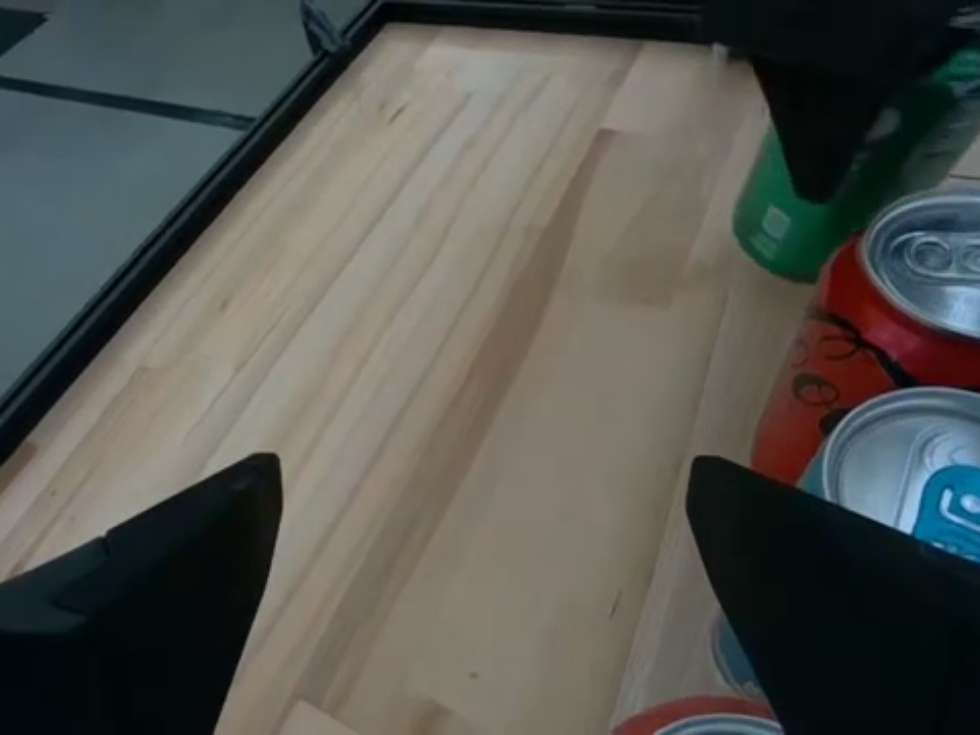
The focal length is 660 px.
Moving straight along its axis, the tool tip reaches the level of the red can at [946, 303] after 6.3 cm.
